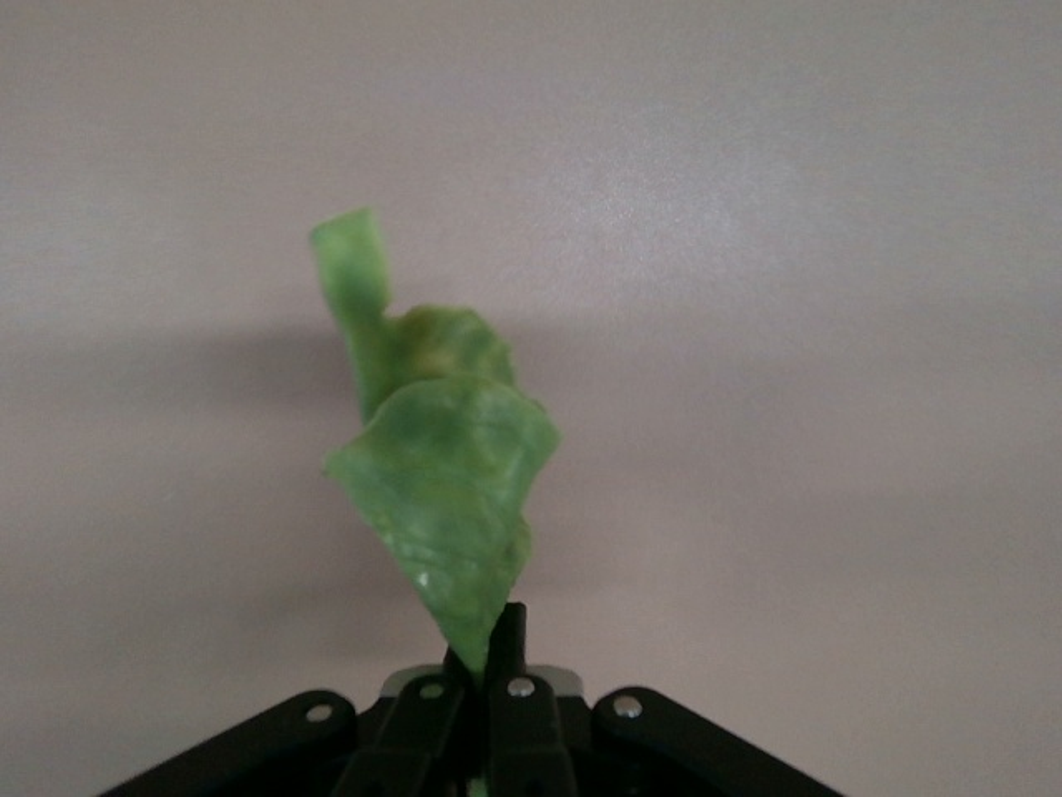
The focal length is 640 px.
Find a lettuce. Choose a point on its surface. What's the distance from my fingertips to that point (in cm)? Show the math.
Where the fingertips would meet: at (492, 635), depth ≈ 16.4 cm
Lettuce: at (443, 460), depth ≈ 15.9 cm
Ahead = object depth - fingertip depth = 15.9 - 16.4 = -0.5 cm
Right of the fingertips ≈ -1.2 cm
Down from the fingertips ≈ -4.5 cm
Straight-line distance = √(ahead² + right² + down²) = √((-0.5)² + (-1.2)² + (-4.5)²) = 4.7 cm
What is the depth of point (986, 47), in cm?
23.3
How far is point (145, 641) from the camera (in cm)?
27.1
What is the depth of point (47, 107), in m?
0.23
